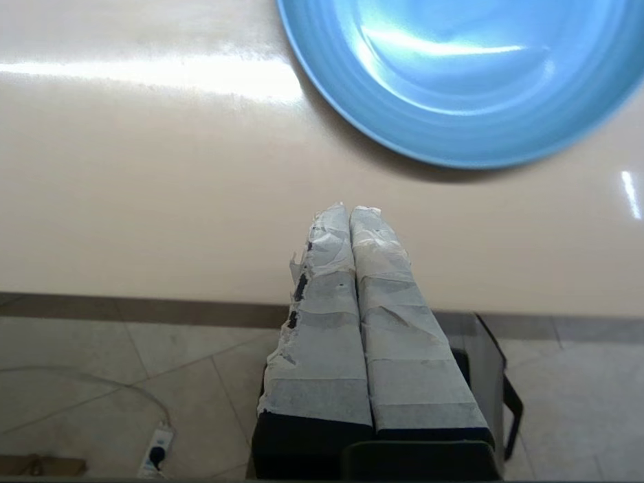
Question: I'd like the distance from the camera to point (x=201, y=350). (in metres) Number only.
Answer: 1.188

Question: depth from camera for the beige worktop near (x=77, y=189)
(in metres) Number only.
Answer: 0.247

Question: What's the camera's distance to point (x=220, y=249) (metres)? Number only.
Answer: 0.252

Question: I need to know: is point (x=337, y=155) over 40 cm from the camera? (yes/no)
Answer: No

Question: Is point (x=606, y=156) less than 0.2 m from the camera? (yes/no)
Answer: No

